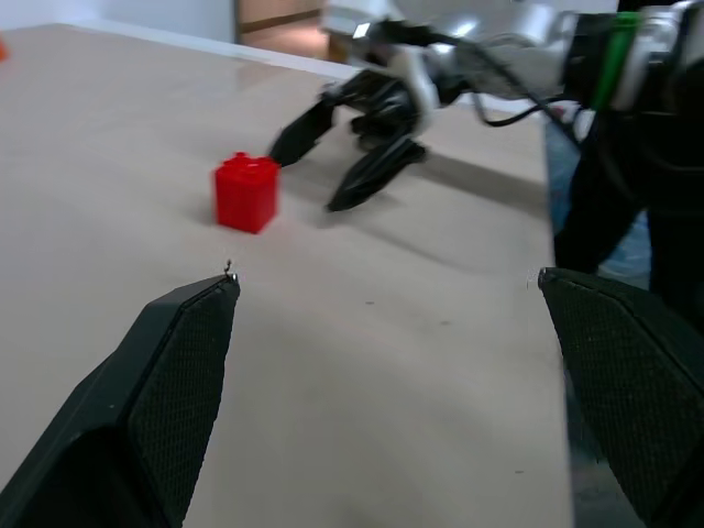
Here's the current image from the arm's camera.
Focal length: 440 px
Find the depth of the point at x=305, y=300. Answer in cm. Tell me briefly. The depth is 23.8 centimetres.
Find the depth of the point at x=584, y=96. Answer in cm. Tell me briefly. The depth is 29.7 centimetres.
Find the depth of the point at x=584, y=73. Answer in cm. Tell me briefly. The depth is 29.0 centimetres.
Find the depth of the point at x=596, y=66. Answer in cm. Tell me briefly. The depth is 28.5 centimetres.
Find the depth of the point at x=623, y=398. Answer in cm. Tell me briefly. The depth is 7.1 centimetres.
